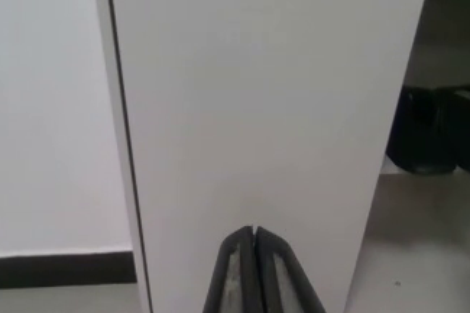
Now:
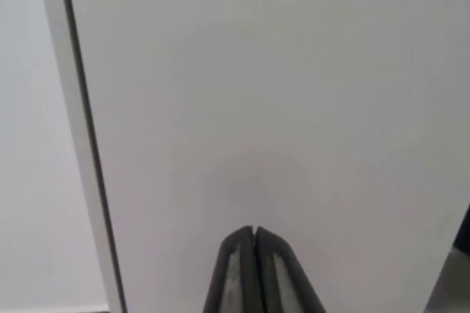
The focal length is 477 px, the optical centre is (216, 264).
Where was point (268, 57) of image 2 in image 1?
out of view
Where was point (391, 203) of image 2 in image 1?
[337, 111]
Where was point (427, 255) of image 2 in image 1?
[368, 157]
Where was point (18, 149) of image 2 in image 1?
[47, 101]
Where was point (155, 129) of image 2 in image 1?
[168, 47]
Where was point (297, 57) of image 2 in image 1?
out of view
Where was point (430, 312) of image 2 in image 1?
[393, 245]
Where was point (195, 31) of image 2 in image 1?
out of view
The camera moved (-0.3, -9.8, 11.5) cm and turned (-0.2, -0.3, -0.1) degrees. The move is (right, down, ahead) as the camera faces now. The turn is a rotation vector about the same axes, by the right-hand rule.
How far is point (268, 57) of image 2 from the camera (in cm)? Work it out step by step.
Match in image 1: out of view, so can't triangulate
Depth by eye ≈ 23.5 cm
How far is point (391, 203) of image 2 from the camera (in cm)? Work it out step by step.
Match in image 1: (337, 111)
Lens distortion: small
With the camera's turn undone = (337, 111) rotated by (0.2, 0.3, 0.1) degrees = (340, 109)
Parallax in y = 109 - 203 = -94 px
Pixels from centre = 109 - 264 = -155 px
Depth = (focal length × move down - pixels from centre × move ahead) / parallax = (477 × (-9.8) - (-155) × 11.5) / (-94) = (-4674.6 - (-1782.5)) / (-94) = -2892.1 / (-94) = 30.8 cm
